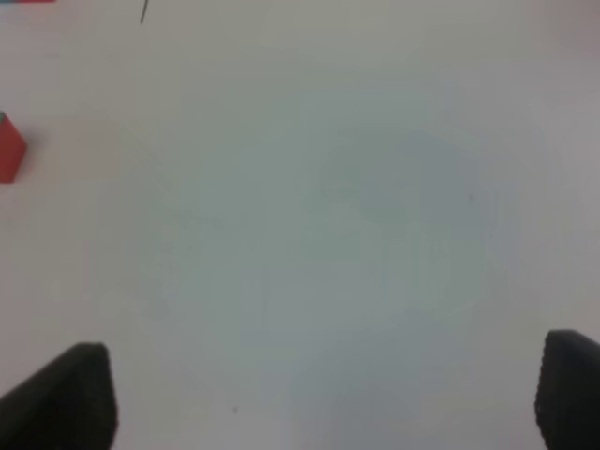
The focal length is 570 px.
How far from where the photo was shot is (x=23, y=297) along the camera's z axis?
389mm

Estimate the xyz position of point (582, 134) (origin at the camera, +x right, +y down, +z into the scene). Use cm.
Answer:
(22.7, -7.4, 46.6)

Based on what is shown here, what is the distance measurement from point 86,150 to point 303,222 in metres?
0.187

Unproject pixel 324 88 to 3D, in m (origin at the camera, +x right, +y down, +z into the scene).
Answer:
(0.020, -0.120, 0.498)

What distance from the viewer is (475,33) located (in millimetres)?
536

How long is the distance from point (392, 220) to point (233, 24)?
0.260m

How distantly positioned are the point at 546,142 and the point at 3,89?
1.504ft

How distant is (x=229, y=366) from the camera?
0.362 m

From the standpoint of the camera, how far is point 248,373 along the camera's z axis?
0.359m

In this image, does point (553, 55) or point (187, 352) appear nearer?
point (187, 352)

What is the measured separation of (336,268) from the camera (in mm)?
400

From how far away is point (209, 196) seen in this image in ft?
1.428

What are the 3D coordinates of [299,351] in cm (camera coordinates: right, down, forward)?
(-0.2, 8.0, 36.7)

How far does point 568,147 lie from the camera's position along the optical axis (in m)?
0.459

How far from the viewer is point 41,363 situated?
1.193ft

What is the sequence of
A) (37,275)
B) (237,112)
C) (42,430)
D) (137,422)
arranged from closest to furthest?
(42,430), (137,422), (37,275), (237,112)

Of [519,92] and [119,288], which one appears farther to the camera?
[519,92]

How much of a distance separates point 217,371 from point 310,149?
19.3cm

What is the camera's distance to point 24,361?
0.365m

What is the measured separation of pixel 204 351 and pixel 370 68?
11.44 inches

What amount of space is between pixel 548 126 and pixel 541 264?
13.5 cm

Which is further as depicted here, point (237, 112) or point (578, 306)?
point (237, 112)

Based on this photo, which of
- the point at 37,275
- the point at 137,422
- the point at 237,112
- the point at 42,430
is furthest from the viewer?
the point at 237,112
